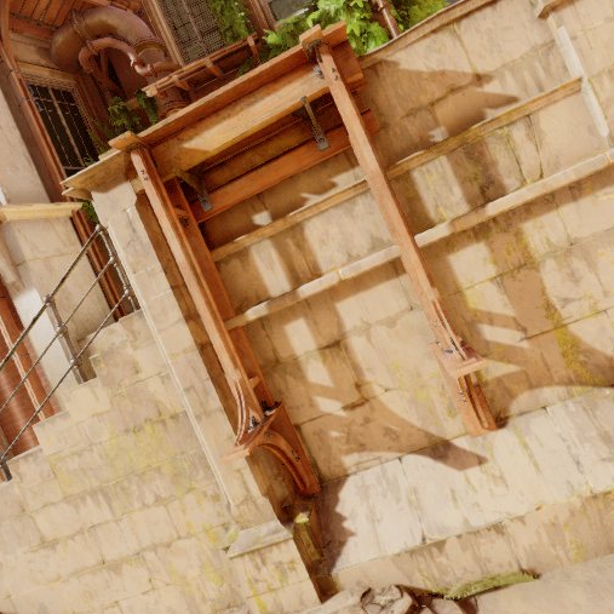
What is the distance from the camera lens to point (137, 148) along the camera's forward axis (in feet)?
10.6

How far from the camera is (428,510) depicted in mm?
3392

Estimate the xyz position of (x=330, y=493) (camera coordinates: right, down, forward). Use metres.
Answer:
(0.23, 1.78, 3.78)

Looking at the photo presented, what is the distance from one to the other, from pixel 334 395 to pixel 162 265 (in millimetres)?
1980

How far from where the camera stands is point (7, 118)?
7.16m

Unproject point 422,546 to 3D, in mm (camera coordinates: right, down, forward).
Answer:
(967, 1999, 3297)

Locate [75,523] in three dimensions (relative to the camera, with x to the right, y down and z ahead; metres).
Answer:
(-2.43, 2.28, 4.28)

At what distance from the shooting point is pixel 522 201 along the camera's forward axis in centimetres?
310

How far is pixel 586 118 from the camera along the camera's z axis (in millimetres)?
3062

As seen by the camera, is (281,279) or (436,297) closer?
(436,297)

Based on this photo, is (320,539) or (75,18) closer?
(320,539)

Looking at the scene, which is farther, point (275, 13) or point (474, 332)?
point (275, 13)

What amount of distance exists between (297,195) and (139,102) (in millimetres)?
6621

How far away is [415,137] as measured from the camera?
3.37 meters

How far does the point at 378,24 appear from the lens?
7.78 metres

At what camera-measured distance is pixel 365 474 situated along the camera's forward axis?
373cm

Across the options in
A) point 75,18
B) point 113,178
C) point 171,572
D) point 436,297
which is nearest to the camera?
point 436,297

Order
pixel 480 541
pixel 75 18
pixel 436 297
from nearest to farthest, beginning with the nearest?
1. pixel 436 297
2. pixel 480 541
3. pixel 75 18

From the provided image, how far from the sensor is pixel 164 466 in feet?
13.2

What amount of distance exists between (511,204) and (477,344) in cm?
124

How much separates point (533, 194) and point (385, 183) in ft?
4.14

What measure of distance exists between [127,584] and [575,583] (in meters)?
4.18

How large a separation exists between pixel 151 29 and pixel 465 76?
27.6 feet
